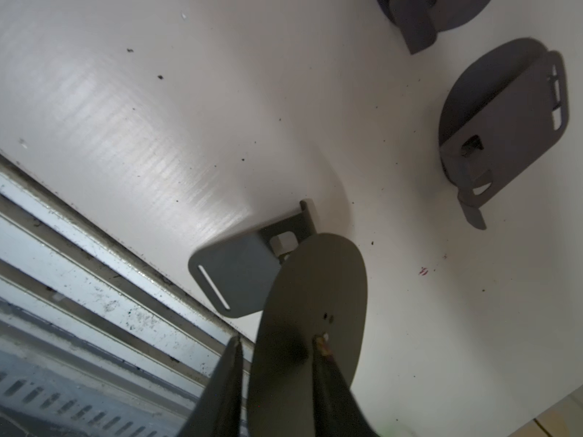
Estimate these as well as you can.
From this vantage point, how far off is the surface at column 433, row 51?
a) 144 millimetres
b) 23 millimetres
c) 78 millimetres
d) 42 millimetres
Answer: a) 144 millimetres
am i right that the surface at column 199, row 199 is further from camera than the surface at column 205, row 397
a) No
b) Yes
Answer: b) Yes
Say the depth of the surface at column 43, row 190.
a) 115 millimetres
b) 179 millimetres
Answer: a) 115 millimetres
By what amount is the surface at column 422, row 408 deeper than the surface at column 46, row 353?
a) 346 millimetres
b) 703 millimetres
c) 170 millimetres
d) 84 millimetres
Answer: c) 170 millimetres
camera to the surface at column 482, row 154 distance pls
a) 74 millimetres
b) 34 millimetres
c) 16 millimetres
d) 159 millimetres
Answer: d) 159 millimetres
